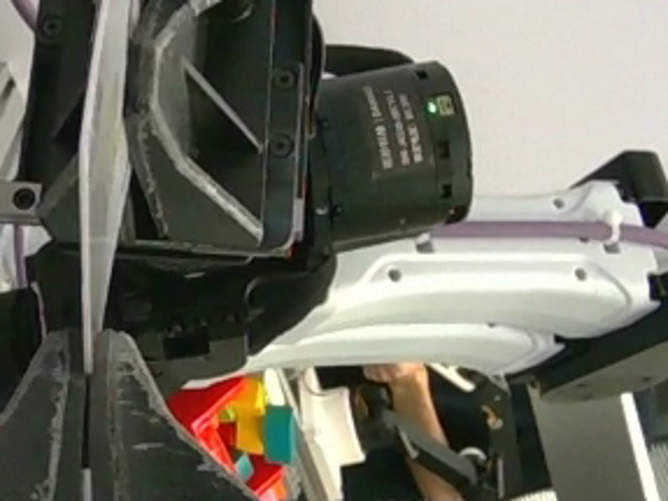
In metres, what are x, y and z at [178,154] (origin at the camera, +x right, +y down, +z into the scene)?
(-0.030, -0.018, 0.190)

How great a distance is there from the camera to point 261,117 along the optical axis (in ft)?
0.800

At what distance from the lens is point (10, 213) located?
23.7cm

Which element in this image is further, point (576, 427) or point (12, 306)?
point (576, 427)

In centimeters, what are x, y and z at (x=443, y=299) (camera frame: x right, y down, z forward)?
(4.4, 2.1, 45.6)

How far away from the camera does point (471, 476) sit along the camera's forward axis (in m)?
1.614

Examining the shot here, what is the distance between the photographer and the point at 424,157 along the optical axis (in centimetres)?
33.4

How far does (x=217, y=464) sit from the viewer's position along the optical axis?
9.6 centimetres

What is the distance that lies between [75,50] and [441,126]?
133 millimetres

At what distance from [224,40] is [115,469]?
0.567ft

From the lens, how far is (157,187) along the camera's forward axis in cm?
20.0

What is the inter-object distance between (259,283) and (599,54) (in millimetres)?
438

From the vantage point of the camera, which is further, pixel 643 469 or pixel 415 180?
pixel 643 469

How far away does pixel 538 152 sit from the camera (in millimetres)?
777

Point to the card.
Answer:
(105, 136)

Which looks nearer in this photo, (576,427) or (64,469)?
(64,469)

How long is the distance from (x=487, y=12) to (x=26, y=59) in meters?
0.325

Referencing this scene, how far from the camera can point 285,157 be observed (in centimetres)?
24.6
